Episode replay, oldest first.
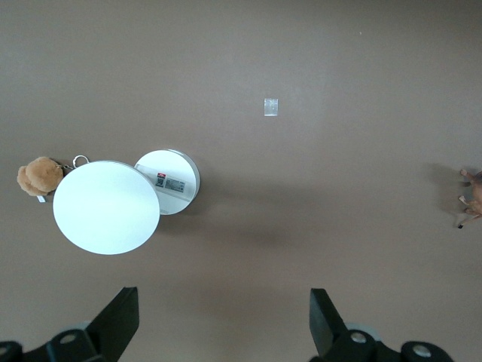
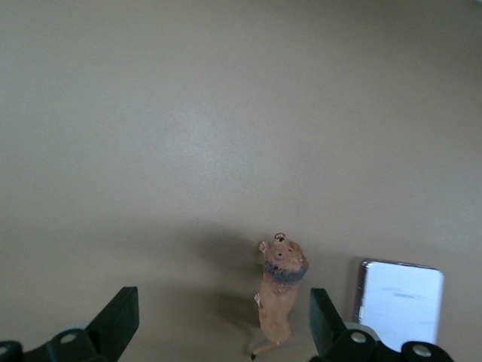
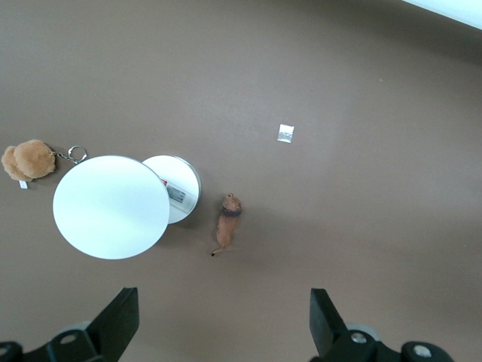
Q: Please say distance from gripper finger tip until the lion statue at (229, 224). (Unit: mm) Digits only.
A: 363
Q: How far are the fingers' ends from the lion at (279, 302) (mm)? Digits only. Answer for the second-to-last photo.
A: 93
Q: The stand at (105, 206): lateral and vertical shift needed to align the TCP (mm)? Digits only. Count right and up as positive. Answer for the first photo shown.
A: [-151, 21]
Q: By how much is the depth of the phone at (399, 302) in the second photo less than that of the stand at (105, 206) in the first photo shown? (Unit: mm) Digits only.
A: 67
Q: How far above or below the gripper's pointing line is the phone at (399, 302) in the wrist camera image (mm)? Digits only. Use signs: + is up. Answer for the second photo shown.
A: -58
